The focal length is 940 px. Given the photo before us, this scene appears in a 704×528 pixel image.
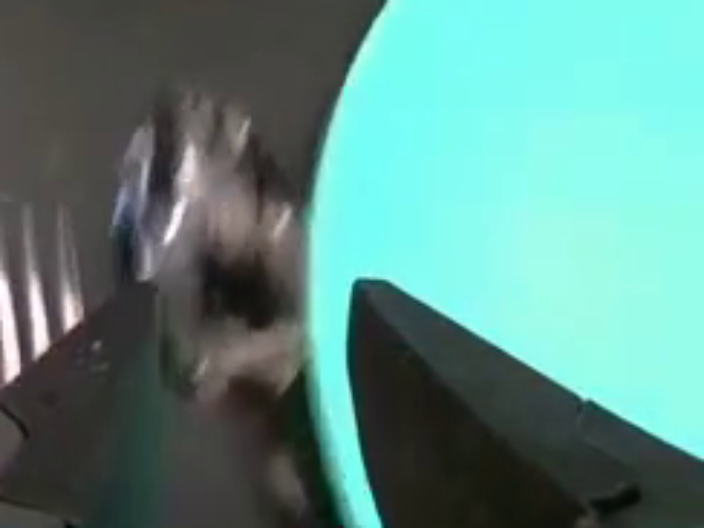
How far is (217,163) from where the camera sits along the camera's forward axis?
191 millimetres

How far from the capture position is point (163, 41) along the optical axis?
21.7cm

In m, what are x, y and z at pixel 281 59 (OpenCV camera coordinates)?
(-0.017, -0.049, 0.224)

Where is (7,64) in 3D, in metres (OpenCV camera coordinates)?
(-0.080, -0.046, 0.206)

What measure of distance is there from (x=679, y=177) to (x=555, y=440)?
17.5 cm

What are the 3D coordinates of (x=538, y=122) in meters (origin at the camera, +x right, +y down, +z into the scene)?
(0.041, -0.033, 0.223)

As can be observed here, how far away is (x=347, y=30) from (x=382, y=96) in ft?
0.122

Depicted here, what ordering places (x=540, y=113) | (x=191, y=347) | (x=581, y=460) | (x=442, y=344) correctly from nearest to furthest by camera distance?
1. (x=581, y=460)
2. (x=442, y=344)
3. (x=191, y=347)
4. (x=540, y=113)

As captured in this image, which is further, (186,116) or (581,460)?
(186,116)

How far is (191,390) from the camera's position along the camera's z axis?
0.197 meters

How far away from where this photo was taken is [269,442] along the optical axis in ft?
0.662

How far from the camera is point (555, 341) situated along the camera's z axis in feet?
0.721

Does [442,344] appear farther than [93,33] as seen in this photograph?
No

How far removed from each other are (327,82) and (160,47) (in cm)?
4.1

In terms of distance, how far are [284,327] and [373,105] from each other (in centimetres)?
5.0

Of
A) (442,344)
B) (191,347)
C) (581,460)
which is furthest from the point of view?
(191,347)

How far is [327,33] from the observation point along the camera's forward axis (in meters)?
0.229

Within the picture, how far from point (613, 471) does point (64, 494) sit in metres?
0.037

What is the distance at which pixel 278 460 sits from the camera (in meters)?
0.201

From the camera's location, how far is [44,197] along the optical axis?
202mm

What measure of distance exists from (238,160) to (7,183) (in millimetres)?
54

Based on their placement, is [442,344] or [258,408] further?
[258,408]

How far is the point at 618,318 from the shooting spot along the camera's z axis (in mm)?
227
